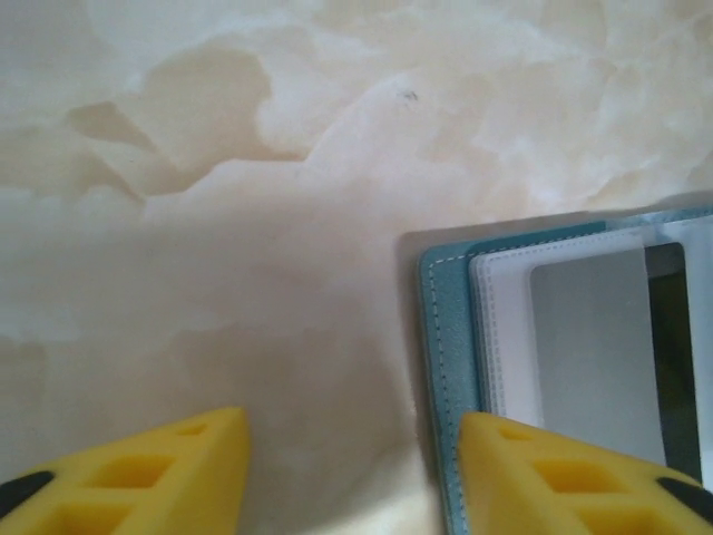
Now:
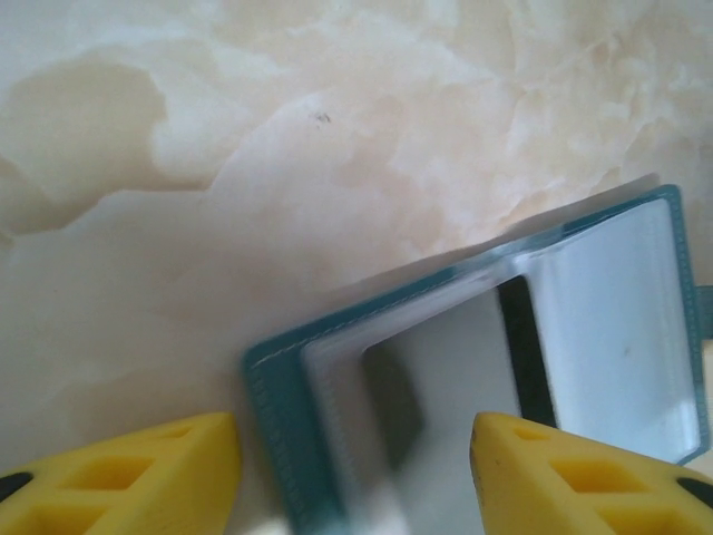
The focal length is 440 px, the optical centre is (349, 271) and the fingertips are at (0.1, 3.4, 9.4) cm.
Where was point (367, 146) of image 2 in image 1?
[452, 123]
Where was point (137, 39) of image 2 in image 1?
[248, 28]
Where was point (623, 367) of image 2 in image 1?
out of view
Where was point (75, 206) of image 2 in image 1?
[194, 173]
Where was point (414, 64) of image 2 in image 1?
[501, 43]
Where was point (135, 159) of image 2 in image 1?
[244, 133]
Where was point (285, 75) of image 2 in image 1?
[376, 56]
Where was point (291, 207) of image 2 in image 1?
[379, 180]
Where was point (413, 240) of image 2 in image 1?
[497, 214]
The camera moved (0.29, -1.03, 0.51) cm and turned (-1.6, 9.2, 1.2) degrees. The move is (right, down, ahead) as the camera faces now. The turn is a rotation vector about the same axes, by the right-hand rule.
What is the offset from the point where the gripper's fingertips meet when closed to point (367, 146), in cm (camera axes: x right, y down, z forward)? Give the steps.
Match in image 1: (452, 123)
Lens distortion: small
Corrected for the turn = (452, 123) rotated by (1.6, -9.2, -1.2) degrees = (377, 111)
Shift in y = 111 − 146 = -35 px
Pixels from centre = 111 − 271 = -160 px
Depth = (focal length × move down − pixels from centre × move ahead) ÷ shift = (440 × (-1.03) − (-160) × 0.51) ÷ (-35) = (-453.2 − (-81.6)) ÷ (-35) = -371.6 ÷ (-35) = 10.6 cm
Right of the camera = (x − centre x) × depth ÷ focal length = (367 − 349) × 10.6 ÷ 440 = 0.4 cm
Down from the camera = (y − centre y) × depth ÷ focal length = (146 − 271) × 10.6 ÷ 440 = -3.0 cm
From the fingertips = (right, down, depth) − fingertips = (0.4, -3.0, 10.6) − (0.1, 3.4, 9.4) = (0.3, -6.4, 1.2) cm
Is that point where the fingertips would close? no
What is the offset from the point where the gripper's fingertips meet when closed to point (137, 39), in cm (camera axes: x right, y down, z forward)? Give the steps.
Match in image 1: (248, 28)
Lens distortion: small
Corrected for the turn = (248, 28) rotated by (1.6, -9.2, -1.2) degrees = (162, 1)
Shift in y = 1 − 39 = -38 px
Pixels from centre = 1 − 271 = -270 px
Depth = (focal length × move down − pixels from centre × move ahead) ÷ shift = (440 × (-1.03) − (-270) × 0.51) ÷ (-38) = (-453.2 − (-137.7)) ÷ (-38) = -315.5 ÷ (-38) = 8.3 cm
Right of the camera = (x − centre x) × depth ÷ focal length = (137 − 349) × 8.3 ÷ 440 = -4.0 cm
Down from the camera = (y − centre y) × depth ÷ focal length = (39 − 271) × 8.3 ÷ 440 = -4.4 cm
From the fingertips = (right, down, depth) − fingertips = (-4.0, -4.4, 8.3) − (0.1, 3.4, 9.4) = (-4.1, -7.8, -1.1) cm
Is that point where the fingertips would close? no
